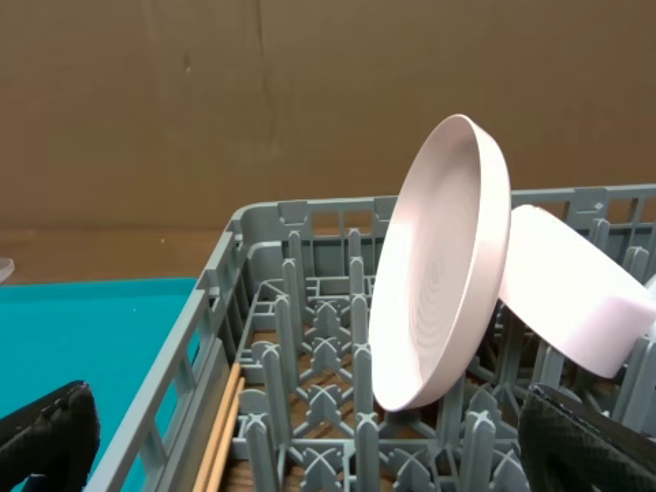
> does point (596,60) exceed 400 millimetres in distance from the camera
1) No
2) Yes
2)
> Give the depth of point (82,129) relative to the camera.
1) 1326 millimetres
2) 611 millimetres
2)
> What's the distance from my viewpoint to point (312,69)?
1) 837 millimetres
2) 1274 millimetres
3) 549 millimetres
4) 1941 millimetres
3)
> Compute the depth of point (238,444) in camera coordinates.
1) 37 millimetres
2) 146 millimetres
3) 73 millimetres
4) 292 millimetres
4)
